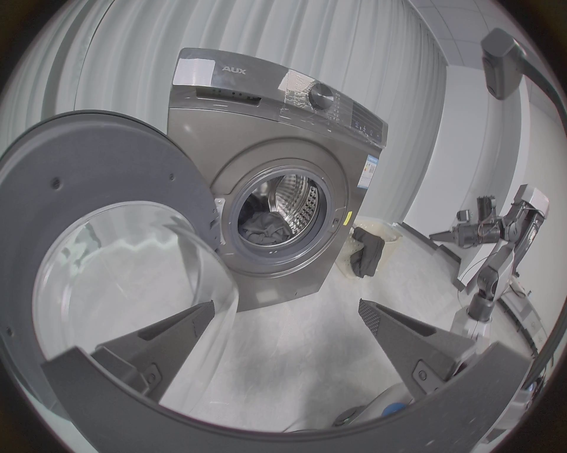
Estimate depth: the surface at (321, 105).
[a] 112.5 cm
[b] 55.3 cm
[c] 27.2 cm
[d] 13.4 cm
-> c
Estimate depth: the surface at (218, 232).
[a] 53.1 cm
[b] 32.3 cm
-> b
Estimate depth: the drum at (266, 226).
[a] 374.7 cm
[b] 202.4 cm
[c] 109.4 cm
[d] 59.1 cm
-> d
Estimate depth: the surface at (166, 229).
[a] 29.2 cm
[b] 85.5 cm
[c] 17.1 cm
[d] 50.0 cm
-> c
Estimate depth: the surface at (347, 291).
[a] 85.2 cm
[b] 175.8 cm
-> a
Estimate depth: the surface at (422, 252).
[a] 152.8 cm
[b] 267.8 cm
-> a
